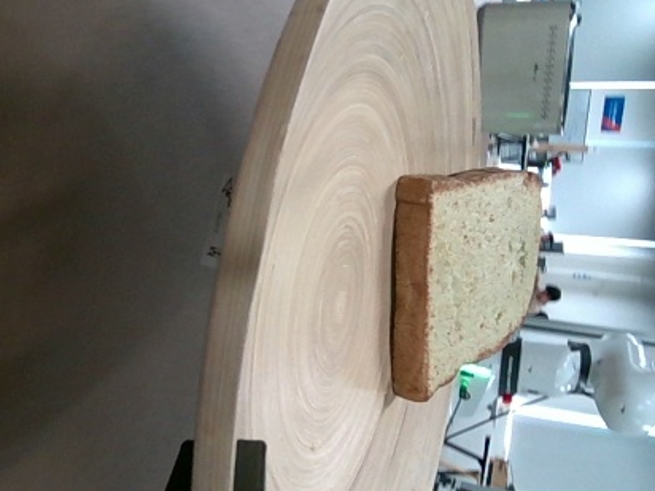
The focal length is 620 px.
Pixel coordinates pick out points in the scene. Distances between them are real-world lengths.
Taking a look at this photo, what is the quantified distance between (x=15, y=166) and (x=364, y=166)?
0.448 feet

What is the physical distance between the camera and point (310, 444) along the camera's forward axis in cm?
23.9

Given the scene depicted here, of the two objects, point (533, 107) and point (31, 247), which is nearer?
point (31, 247)

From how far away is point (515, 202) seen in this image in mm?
363

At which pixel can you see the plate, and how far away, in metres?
(336, 299), 0.251 metres

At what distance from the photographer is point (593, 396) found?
127.3 centimetres

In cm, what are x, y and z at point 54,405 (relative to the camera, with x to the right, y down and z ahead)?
(-9.3, 5.5, 20.0)

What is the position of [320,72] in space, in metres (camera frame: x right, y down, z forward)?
(-0.003, -0.054, 0.191)

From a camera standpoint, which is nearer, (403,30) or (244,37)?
(403,30)

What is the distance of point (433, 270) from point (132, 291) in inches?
5.72

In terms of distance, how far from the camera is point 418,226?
300 mm

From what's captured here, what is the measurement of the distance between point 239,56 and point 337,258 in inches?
5.06

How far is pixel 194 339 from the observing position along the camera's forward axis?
0.949ft

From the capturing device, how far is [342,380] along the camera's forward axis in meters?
0.270

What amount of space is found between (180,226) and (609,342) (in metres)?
1.209

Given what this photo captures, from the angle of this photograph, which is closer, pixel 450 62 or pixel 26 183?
pixel 26 183

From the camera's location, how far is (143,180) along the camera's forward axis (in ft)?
0.782

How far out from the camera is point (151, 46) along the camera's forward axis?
23.6 cm
